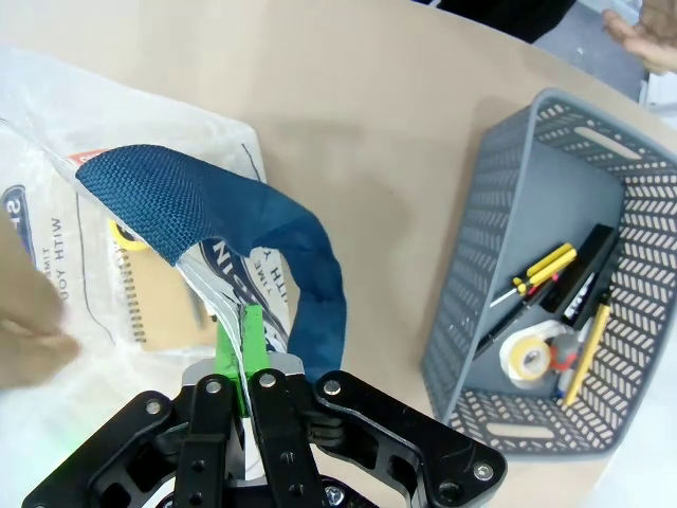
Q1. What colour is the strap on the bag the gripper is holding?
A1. The bag's strap is blue.

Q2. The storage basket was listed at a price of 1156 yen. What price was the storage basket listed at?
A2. 1156 yen

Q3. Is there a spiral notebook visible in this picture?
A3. Yes, a spiral notebook is visible.

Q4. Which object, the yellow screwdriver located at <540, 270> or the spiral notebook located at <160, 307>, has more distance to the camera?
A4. The yellow screwdriver.

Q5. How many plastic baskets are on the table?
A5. There is one plastic basket on the table.

